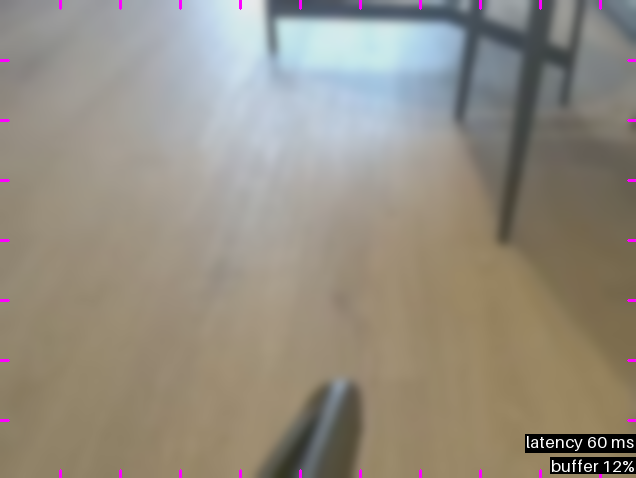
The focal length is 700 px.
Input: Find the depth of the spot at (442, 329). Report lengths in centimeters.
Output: Approximately 88cm
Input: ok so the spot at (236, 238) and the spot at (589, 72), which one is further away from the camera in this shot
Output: The spot at (589, 72)
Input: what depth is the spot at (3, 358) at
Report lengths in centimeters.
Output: Approximately 89cm
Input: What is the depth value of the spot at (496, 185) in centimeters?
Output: Approximately 120cm
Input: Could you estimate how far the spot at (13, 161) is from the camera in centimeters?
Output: Approximately 133cm
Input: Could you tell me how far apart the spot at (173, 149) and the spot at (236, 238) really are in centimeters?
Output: Approximately 33cm
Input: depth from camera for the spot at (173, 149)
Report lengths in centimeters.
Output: Approximately 135cm
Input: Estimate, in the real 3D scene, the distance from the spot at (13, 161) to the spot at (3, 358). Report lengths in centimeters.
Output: Approximately 53cm
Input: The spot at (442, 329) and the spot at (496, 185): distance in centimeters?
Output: Approximately 41cm
